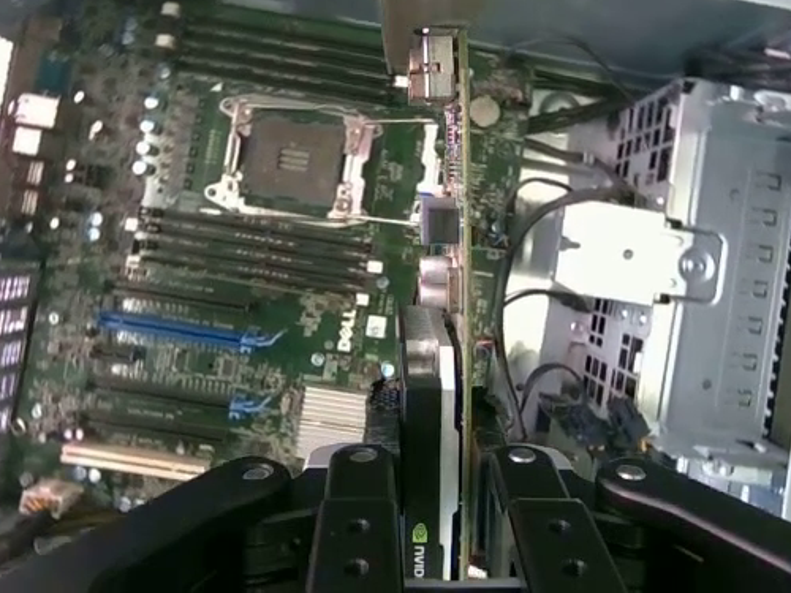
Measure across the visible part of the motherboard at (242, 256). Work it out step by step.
Actual size ≈ 28.5 cm
Edge pixels: (38, 245), (493, 270)
Size in the image = √((493 − 38)² + (270 − 245)²) = 456 px
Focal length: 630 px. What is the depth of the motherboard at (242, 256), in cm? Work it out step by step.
Depth = focal length × actual size / size in the image = 630 × 28.5 / 456 = 39.4 cm
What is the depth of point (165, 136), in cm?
39.0
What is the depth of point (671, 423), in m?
0.317
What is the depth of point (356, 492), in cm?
9.2
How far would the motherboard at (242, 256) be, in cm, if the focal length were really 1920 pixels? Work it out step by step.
Depth = focal length × actual size / size in the image = 1920 × 28.5 / 456 = 120.0 cm
